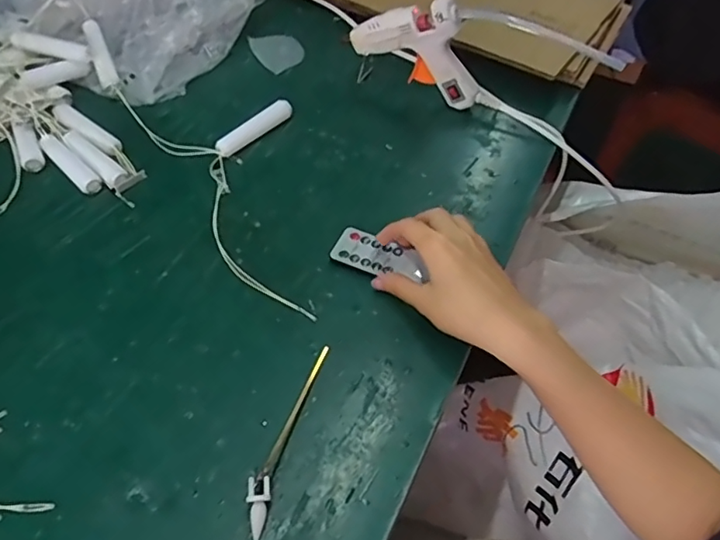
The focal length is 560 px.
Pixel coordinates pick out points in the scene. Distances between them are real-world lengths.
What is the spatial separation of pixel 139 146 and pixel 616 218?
67.6 centimetres

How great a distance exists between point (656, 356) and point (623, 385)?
0.063 meters

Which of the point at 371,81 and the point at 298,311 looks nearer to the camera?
the point at 298,311

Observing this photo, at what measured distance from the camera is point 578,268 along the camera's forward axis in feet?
2.191

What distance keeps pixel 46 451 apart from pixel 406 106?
0.469 m

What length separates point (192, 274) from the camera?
46.1cm

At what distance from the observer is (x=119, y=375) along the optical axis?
407mm

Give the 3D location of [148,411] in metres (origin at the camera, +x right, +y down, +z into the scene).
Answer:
(-0.148, 0.099, 0.391)

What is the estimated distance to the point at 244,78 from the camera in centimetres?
63.8

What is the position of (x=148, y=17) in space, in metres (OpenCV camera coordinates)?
(-0.233, -0.278, 0.615)

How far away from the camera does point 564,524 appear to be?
635 mm

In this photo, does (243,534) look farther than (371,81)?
No

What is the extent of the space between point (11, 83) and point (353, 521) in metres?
0.519

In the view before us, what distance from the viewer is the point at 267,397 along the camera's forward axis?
0.396 meters

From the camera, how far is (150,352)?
417 mm

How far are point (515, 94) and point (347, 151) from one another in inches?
9.71

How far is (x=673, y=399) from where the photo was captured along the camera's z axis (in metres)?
0.599

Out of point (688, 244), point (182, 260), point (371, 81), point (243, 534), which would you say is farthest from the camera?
point (688, 244)

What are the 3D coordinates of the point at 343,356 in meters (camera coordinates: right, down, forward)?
(-0.012, 0.065, 0.417)

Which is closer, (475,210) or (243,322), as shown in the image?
(243,322)

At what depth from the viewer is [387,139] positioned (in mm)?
571

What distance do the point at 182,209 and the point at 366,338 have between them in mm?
214

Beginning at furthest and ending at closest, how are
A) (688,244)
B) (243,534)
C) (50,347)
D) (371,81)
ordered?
(688,244)
(371,81)
(50,347)
(243,534)
